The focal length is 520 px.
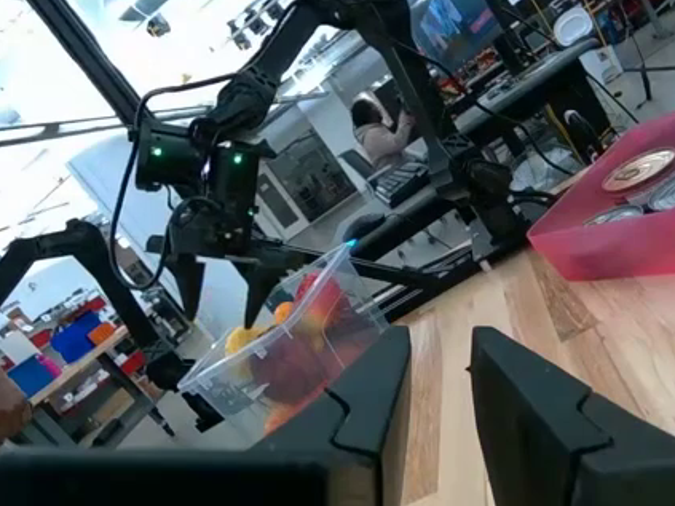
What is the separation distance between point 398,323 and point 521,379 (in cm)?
71.2

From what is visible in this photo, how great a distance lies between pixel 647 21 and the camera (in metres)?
5.134

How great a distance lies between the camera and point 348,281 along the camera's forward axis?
69.4 cm

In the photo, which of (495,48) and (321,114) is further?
(321,114)

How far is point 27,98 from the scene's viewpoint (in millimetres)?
3866

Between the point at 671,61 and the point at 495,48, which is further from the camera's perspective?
the point at 671,61

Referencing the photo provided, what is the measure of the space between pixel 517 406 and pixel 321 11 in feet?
2.179

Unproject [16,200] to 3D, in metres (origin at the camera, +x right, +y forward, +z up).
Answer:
(-2.660, 4.618, 0.437)

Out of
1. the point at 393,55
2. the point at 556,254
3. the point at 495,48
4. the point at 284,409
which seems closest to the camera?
the point at 556,254

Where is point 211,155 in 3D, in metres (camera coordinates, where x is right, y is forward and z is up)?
(-0.142, 0.611, 0.111)

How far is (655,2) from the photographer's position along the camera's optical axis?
507.9 cm

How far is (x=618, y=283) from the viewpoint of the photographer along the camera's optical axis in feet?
1.566

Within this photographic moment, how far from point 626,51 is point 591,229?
581.2 cm

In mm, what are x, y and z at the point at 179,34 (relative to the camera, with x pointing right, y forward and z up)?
(-1341, 4629, 1876)

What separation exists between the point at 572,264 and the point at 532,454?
49.4 cm

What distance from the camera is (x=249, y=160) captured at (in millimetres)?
612

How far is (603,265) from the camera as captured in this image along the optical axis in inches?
18.93

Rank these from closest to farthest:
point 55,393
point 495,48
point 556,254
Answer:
point 556,254, point 495,48, point 55,393

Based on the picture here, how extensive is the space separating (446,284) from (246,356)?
33.8 centimetres

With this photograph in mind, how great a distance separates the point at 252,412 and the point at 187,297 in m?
0.162

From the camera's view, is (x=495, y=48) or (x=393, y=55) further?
(x=495, y=48)

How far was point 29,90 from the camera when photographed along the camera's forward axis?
151.79 inches

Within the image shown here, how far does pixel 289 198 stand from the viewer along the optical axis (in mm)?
5134
